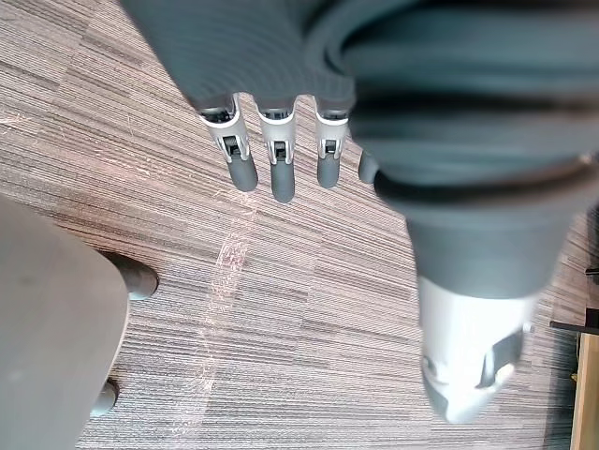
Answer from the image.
depth from camera for pixel (x=129, y=51)
No need to be exact. -> 0.50m
depth from camera for pixel (x=214, y=103)
No need to be exact. -> 0.10m
depth from camera for pixel (x=319, y=214)
No need to be exact. -> 0.66m
depth from camera for pixel (x=501, y=338)
No need to be exact. -> 0.07m
depth from camera for pixel (x=9, y=68)
No need to be exact. -> 0.43m
